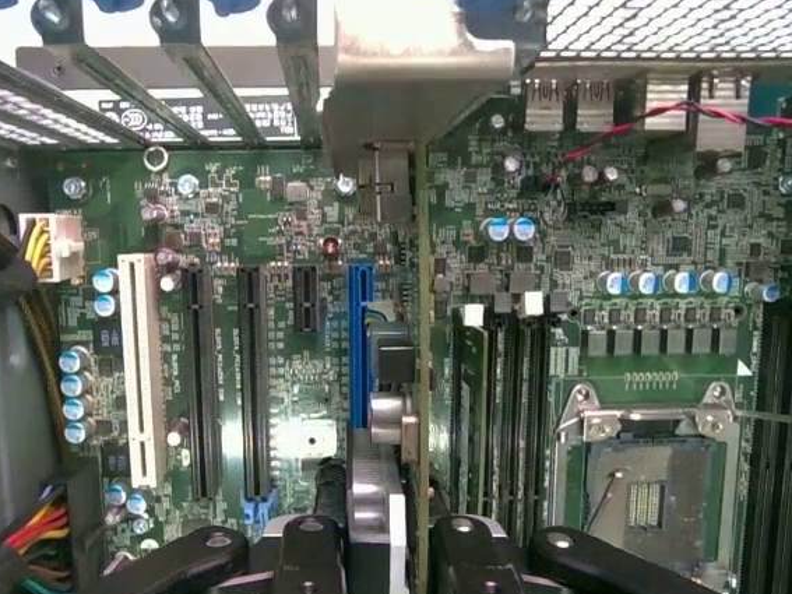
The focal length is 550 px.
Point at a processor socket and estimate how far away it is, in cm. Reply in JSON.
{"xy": [653, 485], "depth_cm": 22.2}
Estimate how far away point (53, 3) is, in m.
0.092
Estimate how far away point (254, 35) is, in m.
0.099
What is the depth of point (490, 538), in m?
0.101
